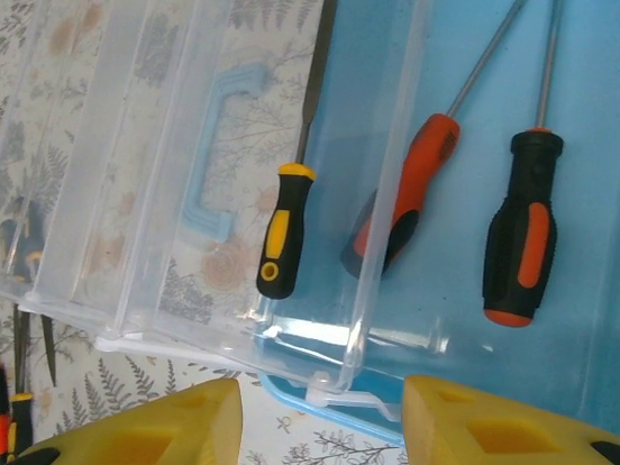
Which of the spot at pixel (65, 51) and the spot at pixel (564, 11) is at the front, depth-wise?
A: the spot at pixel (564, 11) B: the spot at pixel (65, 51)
A
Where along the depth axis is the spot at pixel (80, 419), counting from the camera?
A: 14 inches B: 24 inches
A
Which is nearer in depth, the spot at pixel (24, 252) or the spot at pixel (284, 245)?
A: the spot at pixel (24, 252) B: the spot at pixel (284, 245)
B
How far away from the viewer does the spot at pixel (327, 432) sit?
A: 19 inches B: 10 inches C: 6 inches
B
